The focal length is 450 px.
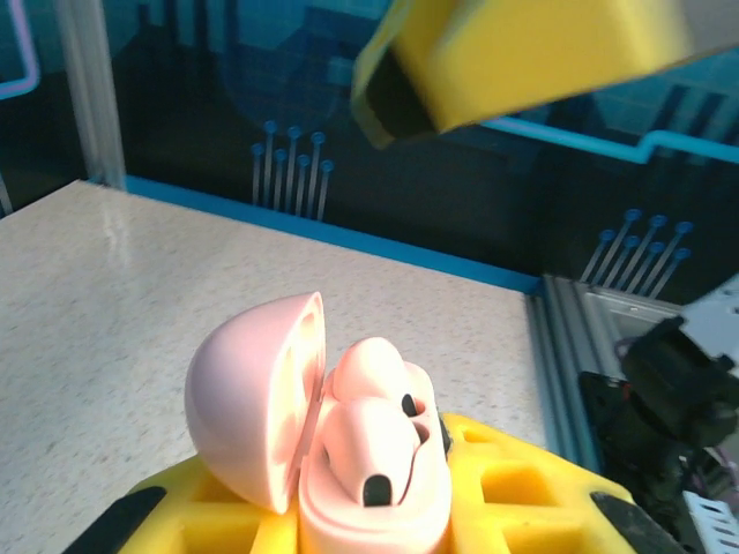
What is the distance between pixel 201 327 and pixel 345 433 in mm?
466

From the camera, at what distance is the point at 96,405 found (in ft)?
1.284

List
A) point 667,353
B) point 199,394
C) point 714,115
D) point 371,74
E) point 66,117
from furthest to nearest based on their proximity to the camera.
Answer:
point 66,117, point 714,115, point 667,353, point 371,74, point 199,394

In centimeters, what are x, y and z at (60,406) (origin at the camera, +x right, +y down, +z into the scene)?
(-26.7, 11.3, 38.4)

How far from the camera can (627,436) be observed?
16.40 inches

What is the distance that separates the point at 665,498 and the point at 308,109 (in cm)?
61.1

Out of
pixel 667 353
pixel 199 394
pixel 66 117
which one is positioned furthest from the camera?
pixel 66 117

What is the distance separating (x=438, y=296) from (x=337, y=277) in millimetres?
138

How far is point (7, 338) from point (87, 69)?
417mm

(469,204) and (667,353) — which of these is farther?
(469,204)

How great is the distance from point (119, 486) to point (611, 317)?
0.620 metres

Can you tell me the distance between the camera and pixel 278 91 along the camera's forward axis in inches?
24.94

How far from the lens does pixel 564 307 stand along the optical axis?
2.103 ft

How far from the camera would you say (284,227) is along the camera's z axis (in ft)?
2.308

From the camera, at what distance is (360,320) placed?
0.545m

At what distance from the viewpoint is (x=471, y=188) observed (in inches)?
25.86

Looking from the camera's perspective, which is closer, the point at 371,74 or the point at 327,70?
the point at 371,74

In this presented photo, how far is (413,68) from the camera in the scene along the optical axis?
119 millimetres

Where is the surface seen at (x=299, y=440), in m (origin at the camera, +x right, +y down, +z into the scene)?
(-0.010, 0.023, 0.063)

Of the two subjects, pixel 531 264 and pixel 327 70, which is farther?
pixel 531 264

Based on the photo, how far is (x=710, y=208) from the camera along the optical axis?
60.7cm

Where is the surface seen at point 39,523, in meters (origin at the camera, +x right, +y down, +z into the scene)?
(-0.230, 0.172, 0.311)

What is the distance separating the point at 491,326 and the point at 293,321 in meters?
0.540
